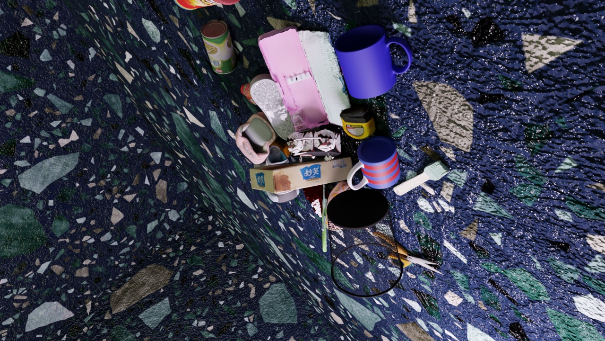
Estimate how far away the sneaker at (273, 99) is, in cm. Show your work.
Edges: (253, 73), (291, 134)
True span across the line of sight ≈ 16.5 cm
Apparent span = √((291 - 253)² + (134 - 73)²) = 72 px
Focal length ≈ 430 px
Distance = focal length · true span / apparent span = 430 · 16.5 / 72 = 98.5 cm
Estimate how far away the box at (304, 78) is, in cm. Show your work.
Edges: (287, 26), (321, 125)
True span across the line of sight ≈ 21.1 cm
Apparent span = √((321 - 287)² + (125 - 26)²) = 105 px
Distance = focal length · true span / apparent span = 430 · 21.1 / 105 = 86.4 cm
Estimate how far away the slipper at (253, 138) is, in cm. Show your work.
Edges: (239, 126), (266, 158)
True span across the line of sight ≈ 11.5 cm
Apparent span = √((266 - 239)² + (158 - 126)²) = 42 px
Distance = focal length · true span / apparent span = 430 · 11.5 / 42 = 117.7 cm
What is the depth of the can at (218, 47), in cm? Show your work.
Edges: (211, 20), (228, 73)
True span across the line of sight ≈ 13.9 cm
Apparent span = √((228 - 211)² + (73 - 20)²) = 56 px
Distance = focal length · true span / apparent span = 430 · 13.9 / 56 = 106.7 cm
